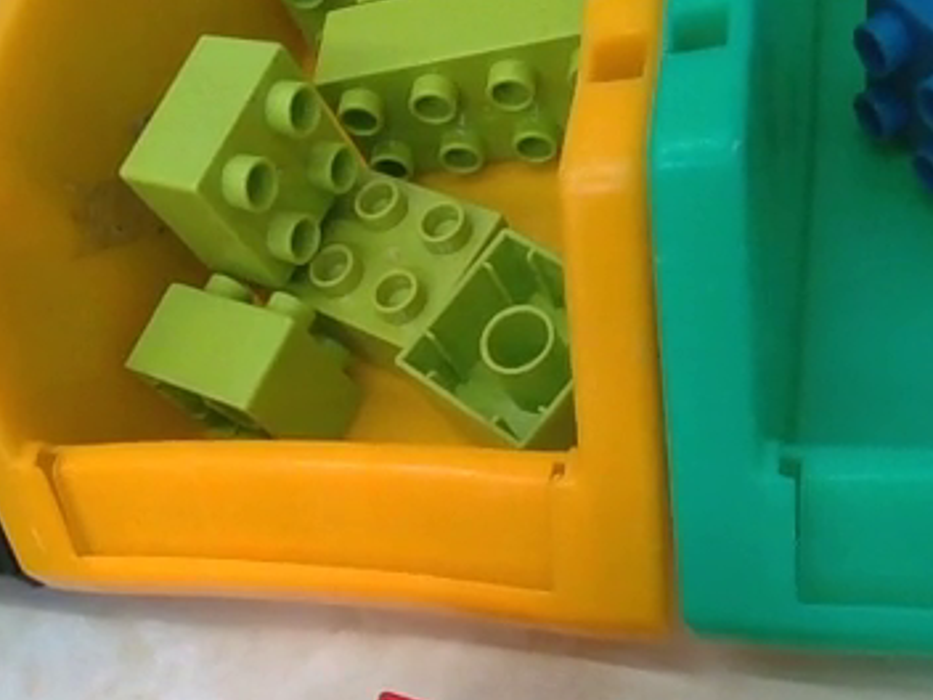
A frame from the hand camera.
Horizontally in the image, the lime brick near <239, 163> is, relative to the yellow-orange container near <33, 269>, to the right.
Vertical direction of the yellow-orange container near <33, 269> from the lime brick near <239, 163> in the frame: down
